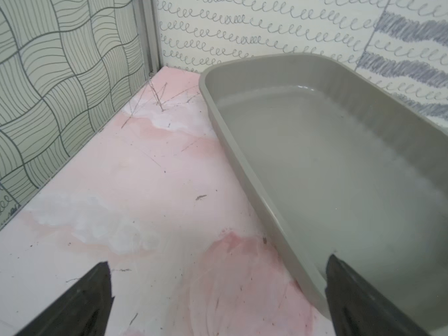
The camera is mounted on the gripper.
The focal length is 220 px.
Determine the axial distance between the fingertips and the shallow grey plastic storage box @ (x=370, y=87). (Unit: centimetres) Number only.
27.4
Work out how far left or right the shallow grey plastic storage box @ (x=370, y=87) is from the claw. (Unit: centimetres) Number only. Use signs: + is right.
+22.6
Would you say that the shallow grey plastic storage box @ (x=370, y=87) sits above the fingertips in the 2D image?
yes
